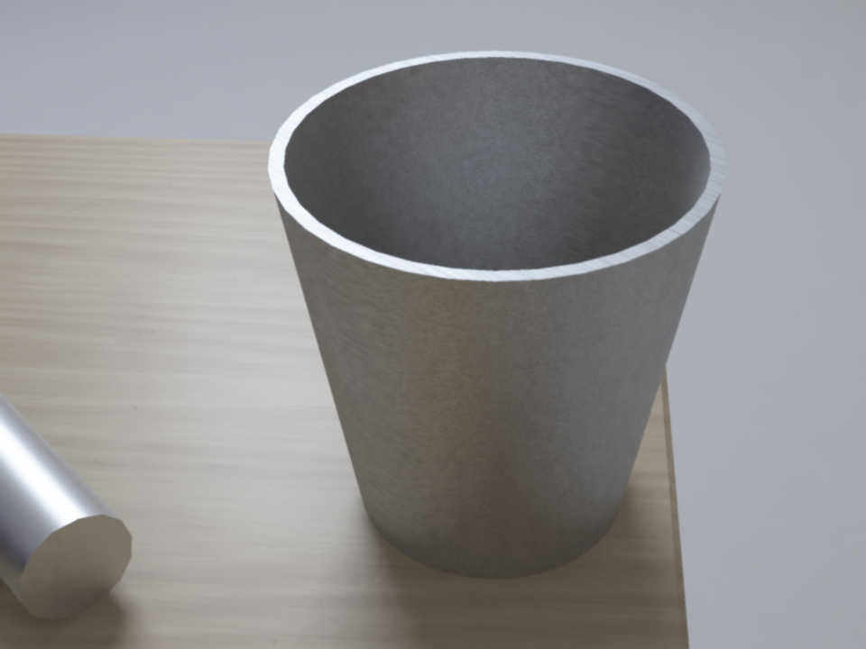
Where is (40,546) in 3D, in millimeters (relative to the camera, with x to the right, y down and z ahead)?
(-81, 46, 267)

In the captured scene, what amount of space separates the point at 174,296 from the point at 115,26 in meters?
2.47

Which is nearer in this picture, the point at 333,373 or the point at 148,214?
the point at 333,373

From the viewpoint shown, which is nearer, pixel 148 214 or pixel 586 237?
pixel 586 237

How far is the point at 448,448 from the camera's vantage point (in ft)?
0.85

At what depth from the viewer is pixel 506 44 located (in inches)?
102.22

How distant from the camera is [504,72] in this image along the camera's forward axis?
0.969 ft

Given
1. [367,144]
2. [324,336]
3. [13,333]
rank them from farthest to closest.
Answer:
[13,333] > [367,144] > [324,336]

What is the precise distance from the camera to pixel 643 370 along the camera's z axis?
0.26 metres

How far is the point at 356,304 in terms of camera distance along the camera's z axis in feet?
0.79

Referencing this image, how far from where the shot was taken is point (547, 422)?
0.828 ft

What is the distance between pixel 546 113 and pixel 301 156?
61 mm

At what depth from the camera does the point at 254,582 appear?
0.953 ft

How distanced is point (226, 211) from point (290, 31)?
7.639 feet

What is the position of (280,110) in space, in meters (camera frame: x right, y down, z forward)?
(-0.282, -0.397, 2.390)

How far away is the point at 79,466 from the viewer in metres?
0.32

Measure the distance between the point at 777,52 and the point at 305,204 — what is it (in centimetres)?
243.3

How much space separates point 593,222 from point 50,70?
2419 mm

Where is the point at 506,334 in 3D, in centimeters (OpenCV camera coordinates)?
(1.3, 0.2, 23.3)

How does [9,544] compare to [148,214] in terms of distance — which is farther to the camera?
[148,214]

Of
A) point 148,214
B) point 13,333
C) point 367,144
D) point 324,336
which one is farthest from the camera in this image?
point 148,214

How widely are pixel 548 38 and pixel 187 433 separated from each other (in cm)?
238.4

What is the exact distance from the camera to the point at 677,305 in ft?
0.83
